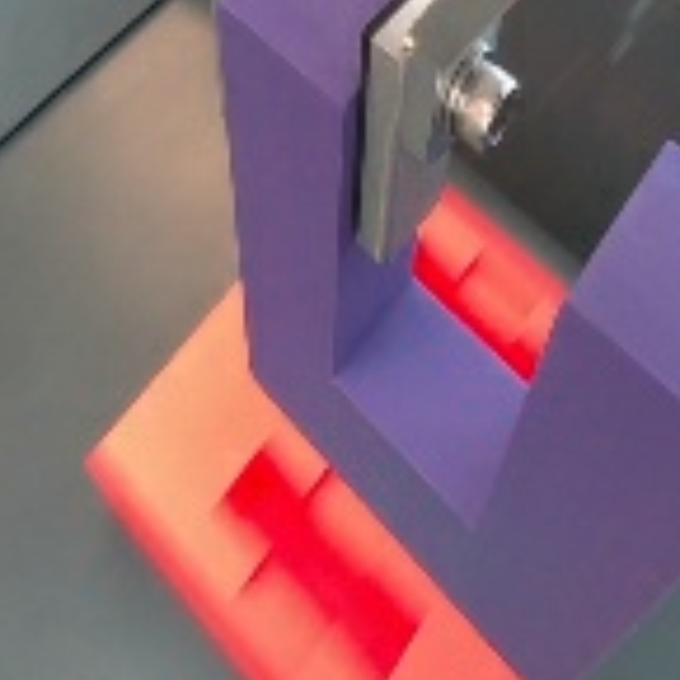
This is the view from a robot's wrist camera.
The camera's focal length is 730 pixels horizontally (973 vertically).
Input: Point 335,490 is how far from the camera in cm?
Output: 38.2 cm
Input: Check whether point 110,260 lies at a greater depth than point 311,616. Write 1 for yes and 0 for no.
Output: 1
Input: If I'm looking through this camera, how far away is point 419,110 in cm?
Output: 11.7 cm
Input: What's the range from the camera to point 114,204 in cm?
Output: 49.9 cm
